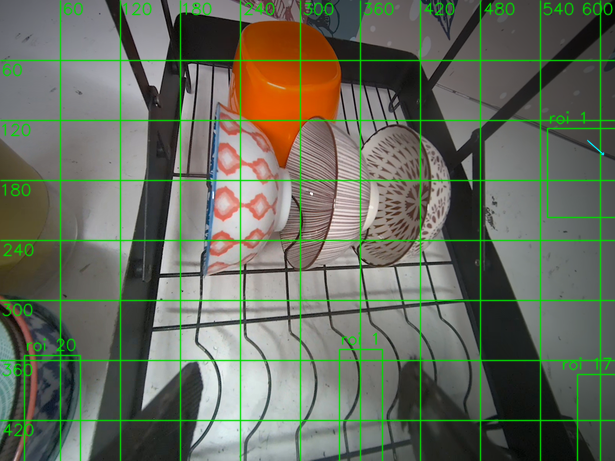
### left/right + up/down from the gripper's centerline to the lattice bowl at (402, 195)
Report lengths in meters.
0.084 m right, 0.013 m up.

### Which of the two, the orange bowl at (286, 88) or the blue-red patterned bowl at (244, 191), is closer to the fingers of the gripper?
The blue-red patterned bowl.

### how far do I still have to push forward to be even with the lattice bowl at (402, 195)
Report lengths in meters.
0.137 m.

